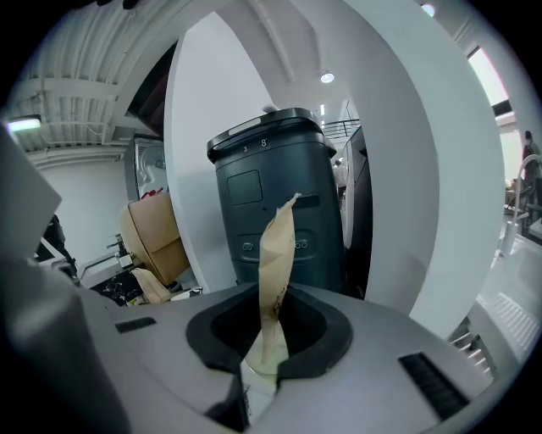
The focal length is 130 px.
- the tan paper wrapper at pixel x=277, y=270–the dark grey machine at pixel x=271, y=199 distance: 40.4 cm.
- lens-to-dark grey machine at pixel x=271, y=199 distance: 47.0 cm.
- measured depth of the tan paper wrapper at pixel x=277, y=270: 8.0 cm.
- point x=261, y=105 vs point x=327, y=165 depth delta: 119.0 cm.
